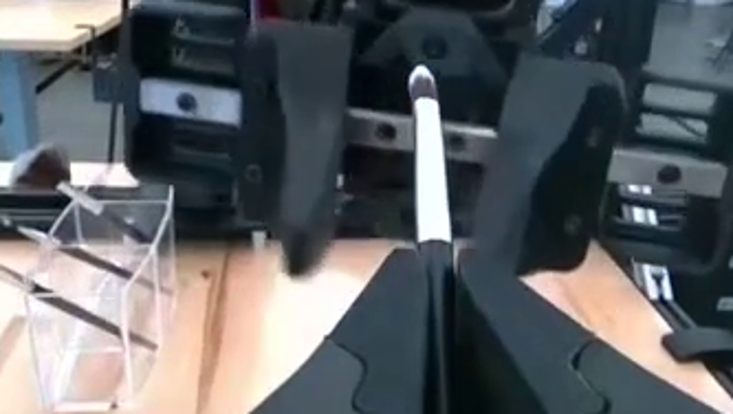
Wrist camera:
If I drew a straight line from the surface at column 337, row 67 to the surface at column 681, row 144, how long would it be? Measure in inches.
4.2

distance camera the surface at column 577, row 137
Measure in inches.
7.2

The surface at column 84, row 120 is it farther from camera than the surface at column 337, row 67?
Yes.

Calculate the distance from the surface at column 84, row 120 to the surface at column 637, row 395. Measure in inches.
122.6

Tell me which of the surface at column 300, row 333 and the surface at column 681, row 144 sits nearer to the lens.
surface at column 681, row 144

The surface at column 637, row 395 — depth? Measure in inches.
2.5

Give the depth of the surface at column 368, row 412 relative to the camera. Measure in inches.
2.4

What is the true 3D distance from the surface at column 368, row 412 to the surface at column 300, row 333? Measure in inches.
17.7

